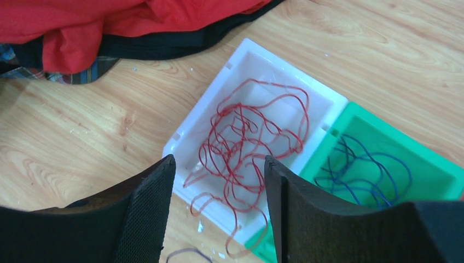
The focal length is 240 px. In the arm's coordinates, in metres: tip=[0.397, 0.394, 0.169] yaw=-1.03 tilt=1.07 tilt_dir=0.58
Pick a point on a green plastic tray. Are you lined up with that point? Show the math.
Green plastic tray: at (437, 184)
Spot straight below the gripper: (235, 169)
Offset right in the image: about 0.190 m
Offset up in the image: about -0.017 m
Image right, in the arm's axes = (cos(yaw), sin(yaw)) = (cos(-1.03), sin(-1.03)) = (0.515, -0.857)
Image up, in the arm's axes = (-sin(yaw), cos(yaw)) = (0.857, 0.515)
Move = offset right * image right + offset up * image up = 0.190 * (0.515, -0.857) + (-0.017) * (0.857, 0.515) = (0.083, -0.172) m
Target = tip + move = (0.397, 0.394) + (0.083, -0.172) = (0.480, 0.222) m
Distance to move = sqrt(0.083^2 + (-0.172)^2) = 0.191 m
Lined up (within 0.02 m)? 0.191 >= 0.02, so no
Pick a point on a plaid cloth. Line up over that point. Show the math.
Plaid cloth: at (103, 63)
Spot straight below the gripper: (235, 169)
Offset right in the image: about -0.181 m
Offset up in the image: about 0.145 m
Image right, in the arm's axes = (cos(yaw), sin(yaw)) = (cos(-1.03), sin(-1.03)) = (0.515, -0.857)
Image up, in the arm's axes = (-sin(yaw), cos(yaw)) = (0.857, 0.515)
Move = offset right * image right + offset up * image up = -0.181 * (0.515, -0.857) + 0.145 * (0.857, 0.515) = (0.031, 0.230) m
Target = tip + move = (0.397, 0.394) + (0.031, 0.230) = (0.428, 0.624) m
Distance to move = sqrt(0.031^2 + 0.230^2) = 0.232 m
Lined up to begin with (within 0.02 m)? 0.232 >= 0.02, so no
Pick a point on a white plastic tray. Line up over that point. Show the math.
White plastic tray: at (253, 63)
Spot straight below the gripper: (235, 169)
Offset right in the image: about 0.024 m
Offset up in the image: about 0.112 m
Image right, in the arm's axes = (cos(yaw), sin(yaw)) = (cos(-1.03), sin(-1.03)) = (0.515, -0.857)
Image up, in the arm's axes = (-sin(yaw), cos(yaw)) = (0.857, 0.515)
Move = offset right * image right + offset up * image up = 0.024 * (0.515, -0.857) + 0.112 * (0.857, 0.515) = (0.108, 0.037) m
Target = tip + move = (0.397, 0.394) + (0.108, 0.037) = (0.505, 0.431) m
Distance to move = sqrt(0.108^2 + 0.037^2) = 0.114 m
Lined up to begin with (within 0.02 m)? 0.114 >= 0.02, so no
